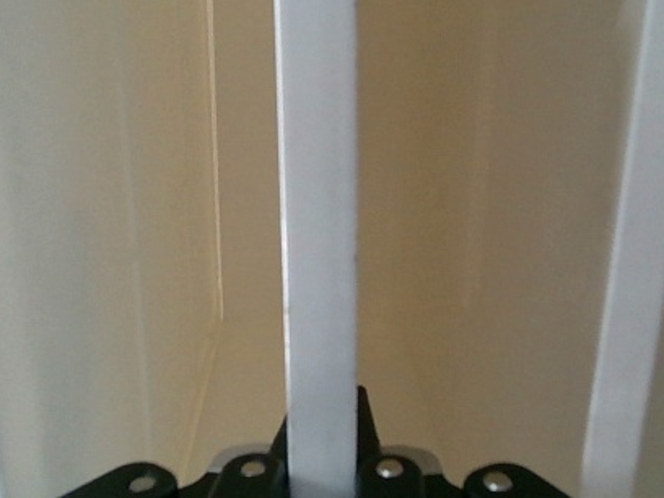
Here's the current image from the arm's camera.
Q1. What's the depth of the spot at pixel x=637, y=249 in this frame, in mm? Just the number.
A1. 120

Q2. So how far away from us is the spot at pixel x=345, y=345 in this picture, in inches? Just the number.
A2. 4.2

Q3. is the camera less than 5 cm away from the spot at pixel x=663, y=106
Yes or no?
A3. no

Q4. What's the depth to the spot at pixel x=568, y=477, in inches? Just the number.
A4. 6.1

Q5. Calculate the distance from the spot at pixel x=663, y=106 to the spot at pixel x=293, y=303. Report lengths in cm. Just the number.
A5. 7.6

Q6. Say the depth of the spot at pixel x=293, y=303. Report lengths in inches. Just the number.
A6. 4.1

